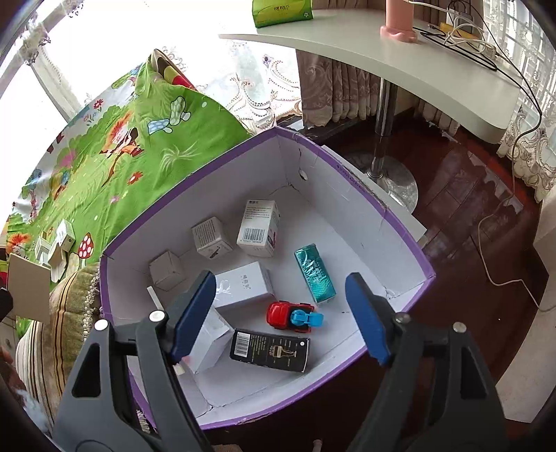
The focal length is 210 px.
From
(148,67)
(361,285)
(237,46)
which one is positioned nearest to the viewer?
(361,285)

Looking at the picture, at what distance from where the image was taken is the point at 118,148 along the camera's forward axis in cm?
37.2

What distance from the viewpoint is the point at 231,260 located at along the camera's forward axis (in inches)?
11.48

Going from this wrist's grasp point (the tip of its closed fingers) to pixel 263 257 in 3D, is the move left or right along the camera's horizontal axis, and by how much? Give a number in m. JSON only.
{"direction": "left", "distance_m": 0.025}

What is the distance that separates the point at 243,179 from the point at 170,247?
0.148 meters

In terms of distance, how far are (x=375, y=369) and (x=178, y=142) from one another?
2.940 feet

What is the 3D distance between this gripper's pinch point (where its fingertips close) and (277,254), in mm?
159

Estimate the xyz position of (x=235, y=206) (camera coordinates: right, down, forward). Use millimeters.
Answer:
(-68, -14, 309)

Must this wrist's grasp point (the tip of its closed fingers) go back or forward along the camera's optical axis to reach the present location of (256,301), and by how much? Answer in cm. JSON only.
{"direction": "forward", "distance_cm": 11.7}

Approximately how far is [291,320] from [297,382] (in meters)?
0.072

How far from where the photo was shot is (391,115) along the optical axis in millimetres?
550

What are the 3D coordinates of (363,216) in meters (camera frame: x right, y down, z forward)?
(0.084, 0.000, 0.208)

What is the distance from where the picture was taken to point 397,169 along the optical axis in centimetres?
89.8

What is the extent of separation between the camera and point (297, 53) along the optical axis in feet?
2.155

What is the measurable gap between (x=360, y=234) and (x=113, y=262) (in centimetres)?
32.3

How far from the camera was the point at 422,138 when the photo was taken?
1052 mm

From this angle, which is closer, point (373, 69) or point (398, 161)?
point (373, 69)

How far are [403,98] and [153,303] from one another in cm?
131.8

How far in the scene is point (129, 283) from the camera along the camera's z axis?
238 mm

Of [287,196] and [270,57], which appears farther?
[270,57]

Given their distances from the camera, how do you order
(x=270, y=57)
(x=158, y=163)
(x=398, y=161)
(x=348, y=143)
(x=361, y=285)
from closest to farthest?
(x=361, y=285), (x=158, y=163), (x=270, y=57), (x=398, y=161), (x=348, y=143)

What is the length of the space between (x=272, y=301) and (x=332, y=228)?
0.418 ft

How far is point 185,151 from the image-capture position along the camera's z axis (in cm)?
27.5

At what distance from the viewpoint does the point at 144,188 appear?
10.14 inches

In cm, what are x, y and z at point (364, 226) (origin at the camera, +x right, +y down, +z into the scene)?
(8.9, 1.1, 21.6)

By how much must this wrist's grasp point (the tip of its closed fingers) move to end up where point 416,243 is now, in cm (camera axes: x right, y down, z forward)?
(10.8, -1.4, 1.8)

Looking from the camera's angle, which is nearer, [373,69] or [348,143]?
[373,69]
